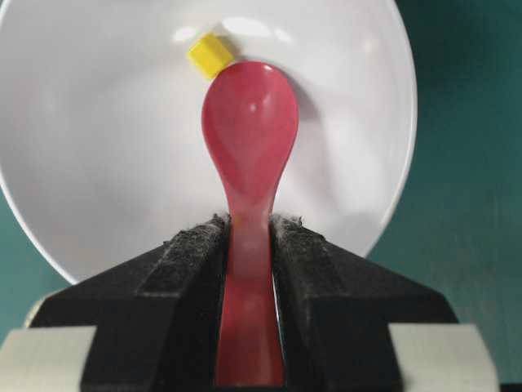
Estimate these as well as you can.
distance camera to the block near [210, 55] ... 21 centimeters
the bowl near [99, 147] depth value ... 22 centimeters
